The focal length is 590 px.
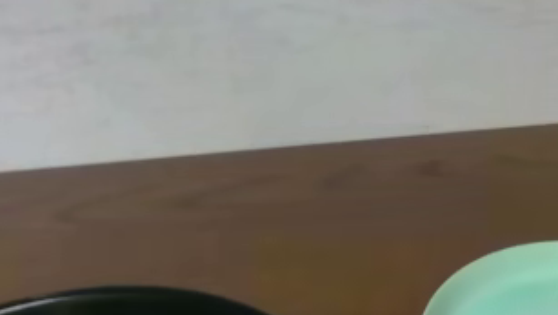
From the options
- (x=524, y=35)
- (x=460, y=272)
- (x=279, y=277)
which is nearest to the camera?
(x=460, y=272)

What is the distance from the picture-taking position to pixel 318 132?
608 mm

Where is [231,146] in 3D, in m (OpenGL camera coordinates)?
(-0.046, 0.010, -0.621)

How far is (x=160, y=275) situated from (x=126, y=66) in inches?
9.52

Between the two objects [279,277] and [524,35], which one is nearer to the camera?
[279,277]

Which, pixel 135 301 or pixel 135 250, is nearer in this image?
pixel 135 301

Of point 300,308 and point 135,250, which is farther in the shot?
point 135,250

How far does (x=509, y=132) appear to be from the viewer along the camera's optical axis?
1.911 ft

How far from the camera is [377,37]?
56.1 cm

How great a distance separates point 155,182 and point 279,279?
0.666 feet

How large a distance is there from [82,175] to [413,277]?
35.5 cm

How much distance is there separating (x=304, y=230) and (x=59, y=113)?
29.9 centimetres

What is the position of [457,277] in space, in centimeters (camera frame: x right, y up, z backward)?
(10.6, -7.1, -33.6)

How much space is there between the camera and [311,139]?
2.004ft

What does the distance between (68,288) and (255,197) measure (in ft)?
0.547

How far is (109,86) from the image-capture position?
0.604 metres

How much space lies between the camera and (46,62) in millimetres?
598

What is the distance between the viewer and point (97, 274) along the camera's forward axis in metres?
0.442

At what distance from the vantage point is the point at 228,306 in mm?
359

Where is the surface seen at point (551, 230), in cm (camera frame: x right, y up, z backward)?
(20.4, -5.4, -41.6)

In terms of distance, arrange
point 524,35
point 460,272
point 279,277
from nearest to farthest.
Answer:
point 460,272
point 279,277
point 524,35

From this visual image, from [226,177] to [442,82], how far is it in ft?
0.752

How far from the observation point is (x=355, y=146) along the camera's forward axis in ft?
1.950
